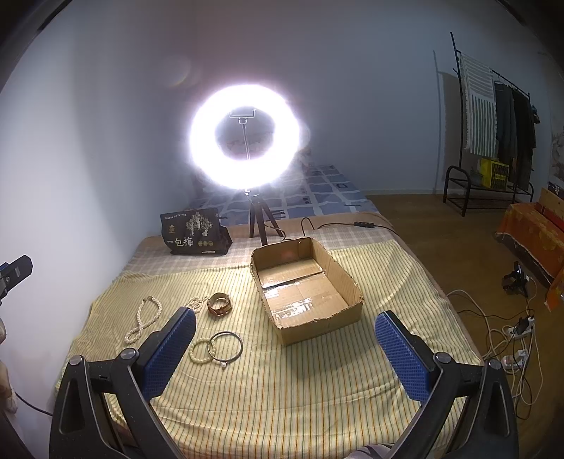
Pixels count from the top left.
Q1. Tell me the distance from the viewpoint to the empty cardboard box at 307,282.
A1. 19.7 in

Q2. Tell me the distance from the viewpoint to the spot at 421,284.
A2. 17.3 in

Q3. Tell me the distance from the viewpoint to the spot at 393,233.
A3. 26.3 in

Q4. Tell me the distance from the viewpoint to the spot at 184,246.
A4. 26.2 in

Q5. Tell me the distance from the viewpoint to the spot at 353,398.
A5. 10.3 in

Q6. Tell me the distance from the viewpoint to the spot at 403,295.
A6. 16.8 in

